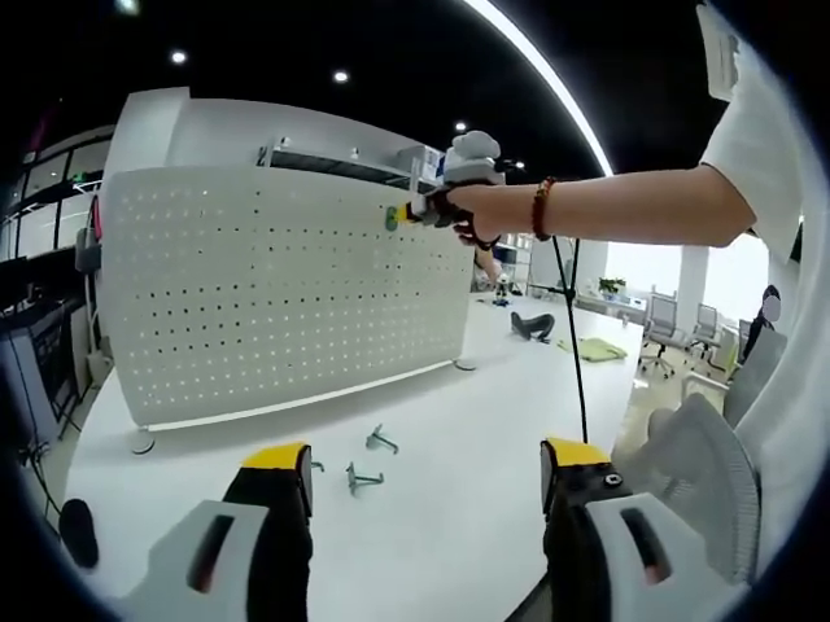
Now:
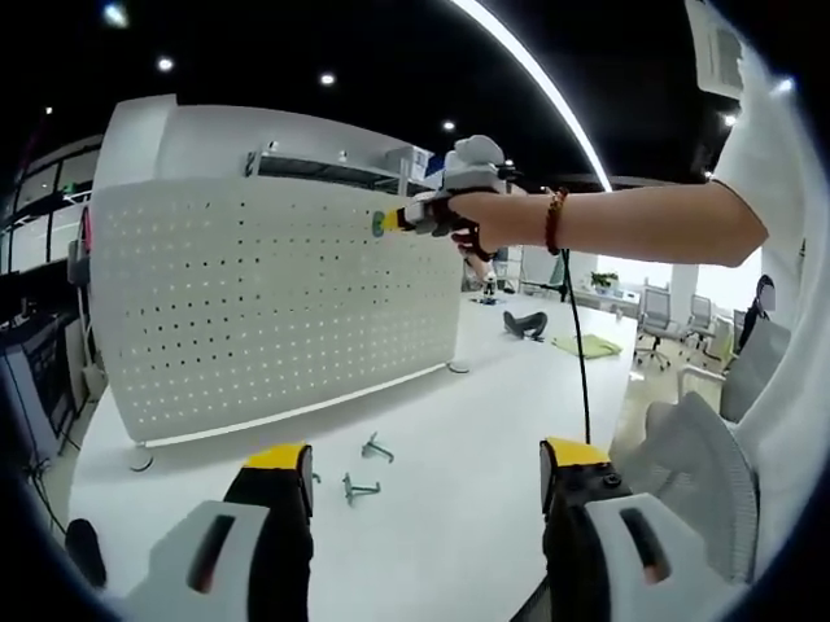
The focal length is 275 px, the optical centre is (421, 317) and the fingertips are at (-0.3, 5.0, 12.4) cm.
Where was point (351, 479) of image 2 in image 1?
[355, 469]
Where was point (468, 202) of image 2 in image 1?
[466, 194]
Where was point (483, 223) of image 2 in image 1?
[478, 213]
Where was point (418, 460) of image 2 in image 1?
[422, 455]
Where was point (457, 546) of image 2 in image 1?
[458, 541]
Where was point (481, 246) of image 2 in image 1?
[478, 235]
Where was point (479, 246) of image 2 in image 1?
[476, 235]
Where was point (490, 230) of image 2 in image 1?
[485, 219]
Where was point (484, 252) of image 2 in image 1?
[481, 241]
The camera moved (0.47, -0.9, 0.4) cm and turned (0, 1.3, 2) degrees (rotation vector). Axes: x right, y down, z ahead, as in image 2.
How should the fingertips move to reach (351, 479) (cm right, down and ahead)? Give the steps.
In image 1: (355, 469)
Lens distortion: too large to triangulate
Depth ≈ 29.3 cm
Right of the camera ≈ -8.8 cm
Down from the camera ≈ 20.4 cm
From the fingertips = (right, down, depth) − fingertips = (-8.8, 20.4, 29.3) − (-0.3, 5.0, 12.4) = (-8.5, 15.4, 16.9) cm
Would closing now pinch that exact spot? no
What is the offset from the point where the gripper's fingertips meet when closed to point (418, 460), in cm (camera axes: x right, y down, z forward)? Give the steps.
In image 1: (422, 455)
Lens distortion: small
Corrected for the turn = (422, 455) rotated by (0, -1.3, -2) degrees = (421, 455)
Shift in y = 455 − 460 = -5 px, too small to triangulate
Depth ≈ 34.1 cm
Right of the camera ≈ -0.5 cm
Down from the camera ≈ 19.7 cm
From the fingertips = (right, down, depth) − fingertips = (-0.5, 19.7, 34.1) − (-0.3, 5.0, 12.4) = (-0.2, 14.7, 21.7) cm
Would closing now pinch that exact spot? no
